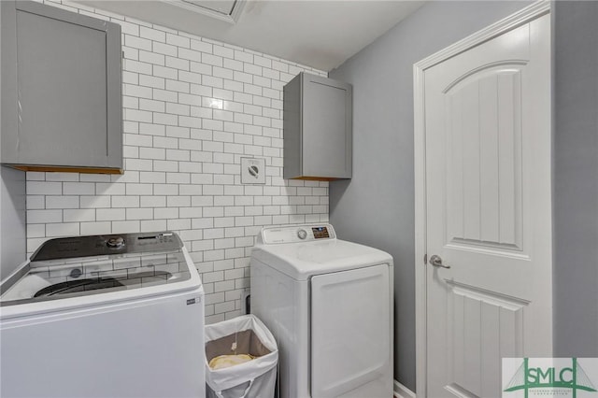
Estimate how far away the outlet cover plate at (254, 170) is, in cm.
223.2
